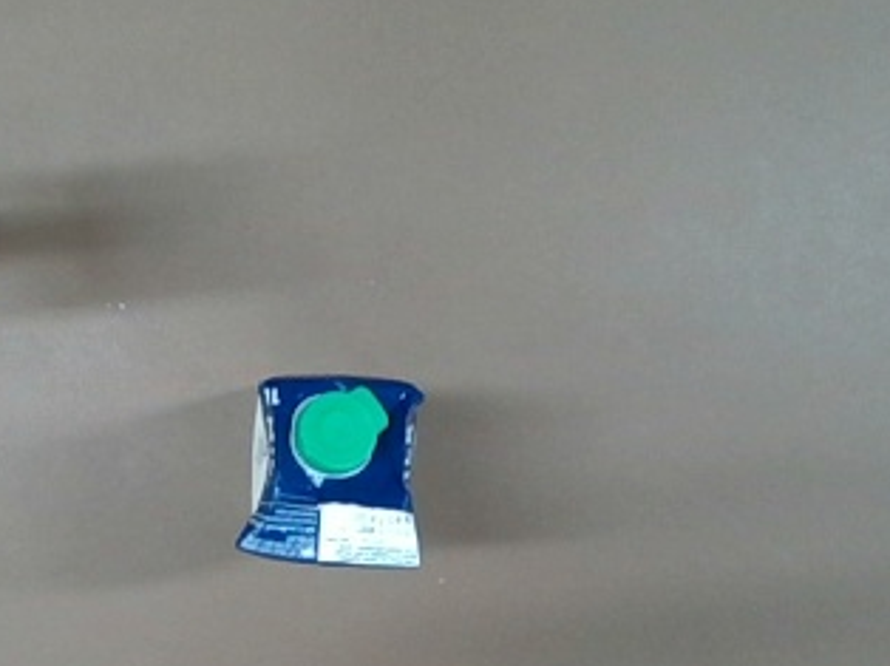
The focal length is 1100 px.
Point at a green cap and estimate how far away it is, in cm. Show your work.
Pixel: (341, 423)
Endpoints: (293, 433), (381, 433)
Size in the image = 381 - 293 = 88 px
Real size ≈ 3.3 cm
Depth = focal length · real size / size in the image = 1100 · 3.3 / 88 = 41.2 cm
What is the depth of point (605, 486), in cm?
61.9
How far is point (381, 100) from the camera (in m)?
0.601
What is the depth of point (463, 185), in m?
0.605
